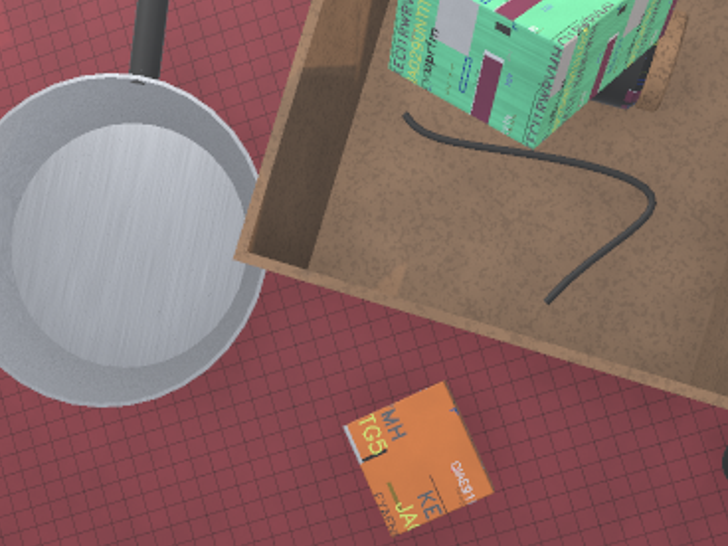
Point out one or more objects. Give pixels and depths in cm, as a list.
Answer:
- pan [109,216]: 72.2 cm
- box [539,6]: 47.2 cm

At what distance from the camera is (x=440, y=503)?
25.47 inches

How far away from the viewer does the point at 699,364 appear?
640mm

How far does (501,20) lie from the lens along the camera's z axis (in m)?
0.466

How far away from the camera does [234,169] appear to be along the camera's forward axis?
0.694 metres

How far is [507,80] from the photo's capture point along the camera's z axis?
1.587 feet

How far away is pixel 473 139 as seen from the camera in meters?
0.687

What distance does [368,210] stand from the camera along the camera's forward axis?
2.278 ft

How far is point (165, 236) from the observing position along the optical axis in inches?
28.12
